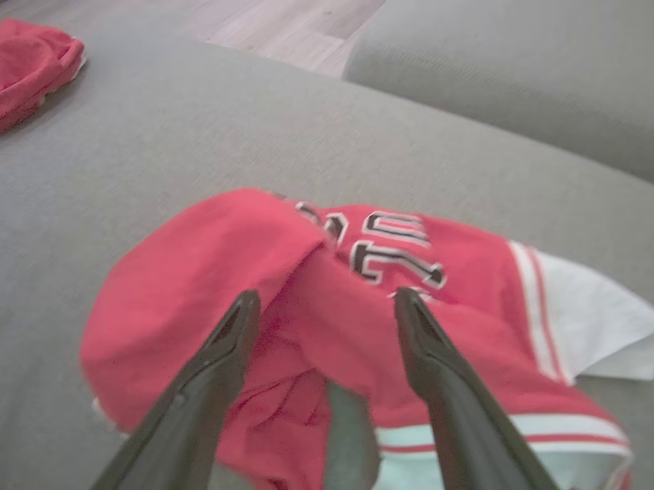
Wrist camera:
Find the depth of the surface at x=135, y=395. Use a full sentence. The estimated depth of the surface at x=135, y=395 from the camera is 14.8 cm.
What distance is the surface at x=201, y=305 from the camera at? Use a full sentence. Looking through the camera, the surface at x=201, y=305 is about 15.0 cm away.
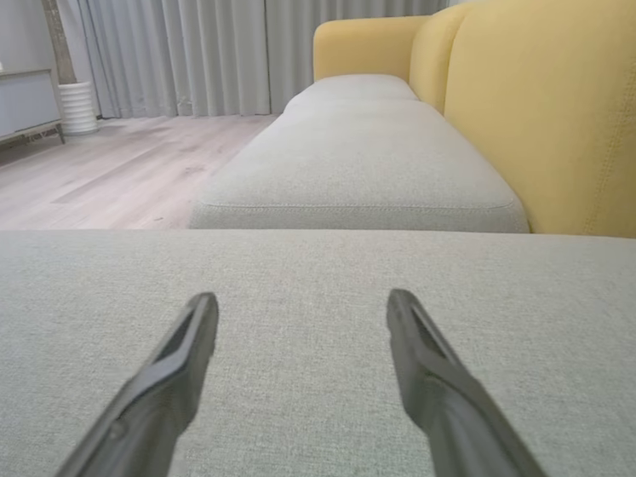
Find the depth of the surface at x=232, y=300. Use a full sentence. The estimated depth of the surface at x=232, y=300 from the camera is 32.2 cm.
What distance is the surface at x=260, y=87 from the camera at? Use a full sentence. Looking through the camera, the surface at x=260, y=87 is about 378.1 cm away.
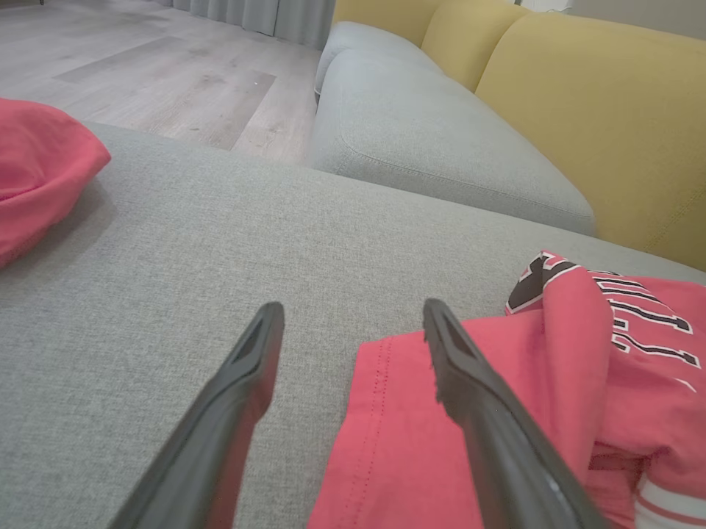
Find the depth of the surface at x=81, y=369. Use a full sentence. The estimated depth of the surface at x=81, y=369 from the camera is 16.3 cm.
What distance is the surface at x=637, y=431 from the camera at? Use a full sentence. Looking through the camera, the surface at x=637, y=431 is about 16.3 cm away.
